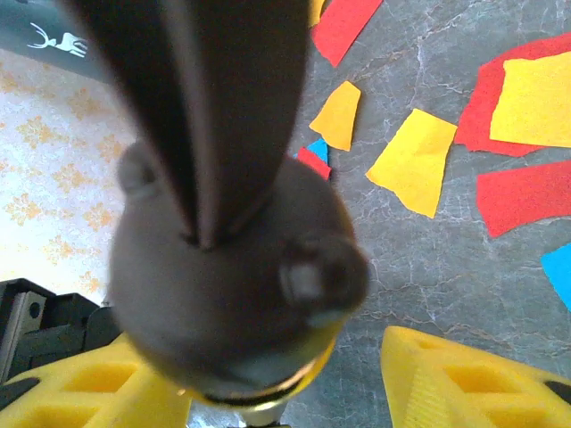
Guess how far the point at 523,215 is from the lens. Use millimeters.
Around 161 mm.
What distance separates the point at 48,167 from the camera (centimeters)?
Around 63.7 cm.
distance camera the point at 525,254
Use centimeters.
Around 15.8 cm.
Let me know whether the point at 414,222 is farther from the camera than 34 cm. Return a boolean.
False
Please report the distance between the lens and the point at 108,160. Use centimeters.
Around 69.6 cm.
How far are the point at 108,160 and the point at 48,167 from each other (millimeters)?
Around 102 mm.
